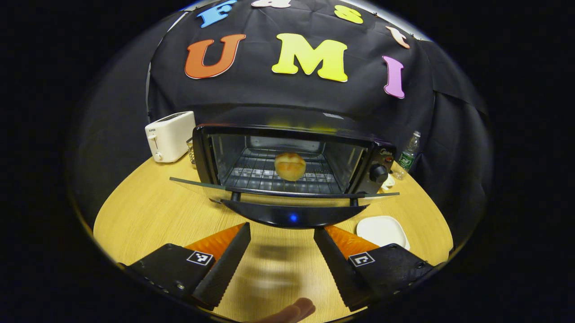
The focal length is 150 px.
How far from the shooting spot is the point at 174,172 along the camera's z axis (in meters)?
0.347

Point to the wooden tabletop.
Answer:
(148, 216)

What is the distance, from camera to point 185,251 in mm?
60

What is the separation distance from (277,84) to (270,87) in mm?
30

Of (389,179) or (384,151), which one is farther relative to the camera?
(389,179)

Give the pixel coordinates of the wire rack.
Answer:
(260,172)

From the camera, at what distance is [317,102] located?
0.518 metres

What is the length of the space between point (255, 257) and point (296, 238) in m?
0.080

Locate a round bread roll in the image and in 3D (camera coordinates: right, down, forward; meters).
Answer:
(290,166), at (0.009, 0.004, 0.266)

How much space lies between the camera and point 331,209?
12.3 cm

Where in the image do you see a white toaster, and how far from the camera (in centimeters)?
(170,135), 32.7 centimeters

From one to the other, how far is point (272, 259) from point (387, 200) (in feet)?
1.083

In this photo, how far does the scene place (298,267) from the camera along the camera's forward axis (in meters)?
0.166

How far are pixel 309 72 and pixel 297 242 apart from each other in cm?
62.5

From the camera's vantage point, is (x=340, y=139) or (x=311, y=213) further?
(x=340, y=139)

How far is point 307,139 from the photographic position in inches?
6.90

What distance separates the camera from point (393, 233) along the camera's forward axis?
0.204 meters

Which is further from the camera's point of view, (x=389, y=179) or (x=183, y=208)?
(x=389, y=179)

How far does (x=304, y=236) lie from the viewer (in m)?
0.222

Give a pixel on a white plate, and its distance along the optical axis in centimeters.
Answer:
[382,231], 21.5 centimeters

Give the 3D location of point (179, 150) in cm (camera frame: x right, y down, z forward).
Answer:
(-36.0, -5.2, 39.0)

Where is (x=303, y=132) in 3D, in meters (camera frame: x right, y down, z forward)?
(0.022, -0.044, 0.171)

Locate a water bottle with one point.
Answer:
[407,154]
